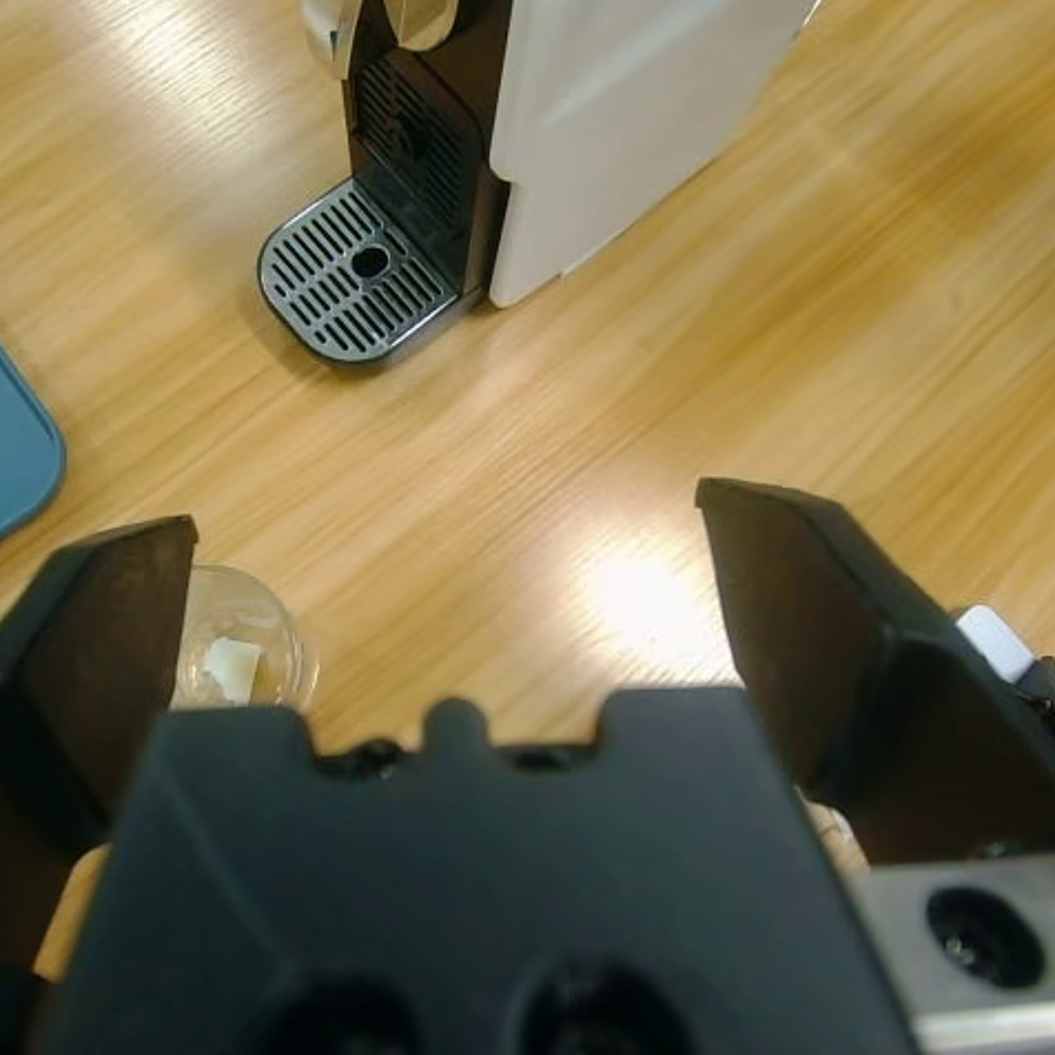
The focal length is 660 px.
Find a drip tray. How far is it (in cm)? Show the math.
Position in the image: (351, 284)
Opposite edges: (294, 218), (402, 344)
Size in pixels = √((402 − 294)² + (344 − 218)²) = 166 px
Actual size ≈ 8.2 cm
Depth = focal length × actual size ÷ size in pixels = 660 × 8.2 ÷ 166 = 32.6 cm
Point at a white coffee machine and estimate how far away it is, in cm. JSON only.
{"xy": [519, 123], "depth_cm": 21.7}
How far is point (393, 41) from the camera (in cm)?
22.5
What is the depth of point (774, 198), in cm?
37.1
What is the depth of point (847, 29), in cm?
39.5
